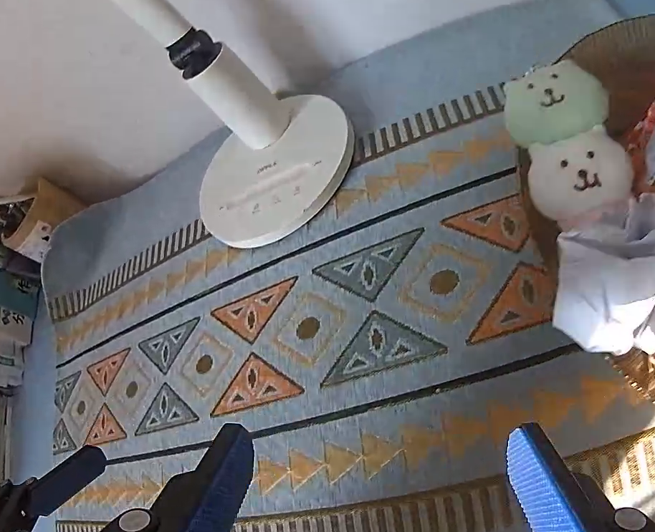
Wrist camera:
distance from the point at (501, 60) to the mat seen at (300, 309): 0.264 m
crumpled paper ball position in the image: no crumpled paper ball in this image
est. distance the green bear seen at (555, 102) to the point at (122, 381): 0.417 m
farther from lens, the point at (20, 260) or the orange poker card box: no orange poker card box in this image
the point at (51, 395) depth from viewpoint: 0.458 m
